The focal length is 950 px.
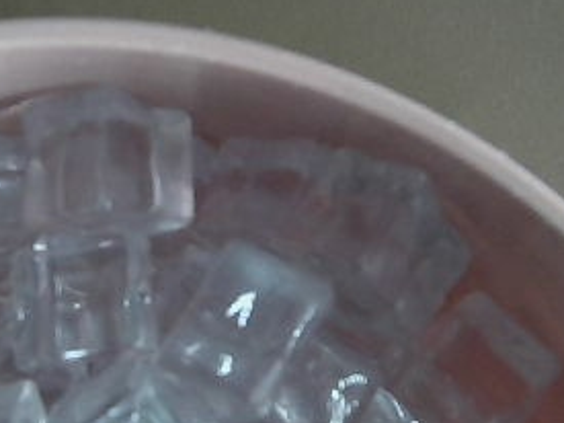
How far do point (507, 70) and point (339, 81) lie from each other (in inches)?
4.25

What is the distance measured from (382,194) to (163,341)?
0.045m

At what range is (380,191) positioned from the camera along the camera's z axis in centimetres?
15.6

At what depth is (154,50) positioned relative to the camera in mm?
121

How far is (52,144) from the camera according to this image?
0.161 meters

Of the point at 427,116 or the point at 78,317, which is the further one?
the point at 78,317

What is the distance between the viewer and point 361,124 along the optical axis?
0.135 metres

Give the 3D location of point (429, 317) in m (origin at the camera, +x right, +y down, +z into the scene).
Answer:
(0.025, 0.018, 0.164)

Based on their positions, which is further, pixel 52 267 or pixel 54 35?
pixel 52 267

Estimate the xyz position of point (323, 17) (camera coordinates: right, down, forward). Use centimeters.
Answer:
(0.9, -4.4, 21.7)

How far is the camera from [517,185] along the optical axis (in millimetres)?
123

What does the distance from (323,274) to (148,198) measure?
0.033 metres

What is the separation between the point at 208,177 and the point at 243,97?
0.083ft

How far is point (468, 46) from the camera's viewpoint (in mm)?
218

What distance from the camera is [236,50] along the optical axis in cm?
12.1

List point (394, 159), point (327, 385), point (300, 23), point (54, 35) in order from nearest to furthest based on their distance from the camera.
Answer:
point (54, 35) → point (394, 159) → point (327, 385) → point (300, 23)

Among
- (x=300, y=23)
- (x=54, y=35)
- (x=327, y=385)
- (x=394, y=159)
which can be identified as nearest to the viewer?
(x=54, y=35)

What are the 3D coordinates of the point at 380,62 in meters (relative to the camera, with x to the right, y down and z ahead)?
(0.022, -0.034, 0.219)

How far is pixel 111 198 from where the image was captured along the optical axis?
16.3 centimetres

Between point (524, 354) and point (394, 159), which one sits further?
point (524, 354)

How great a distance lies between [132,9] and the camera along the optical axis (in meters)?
0.217

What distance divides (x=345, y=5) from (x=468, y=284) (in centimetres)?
7.7

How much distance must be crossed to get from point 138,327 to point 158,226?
0.018 meters
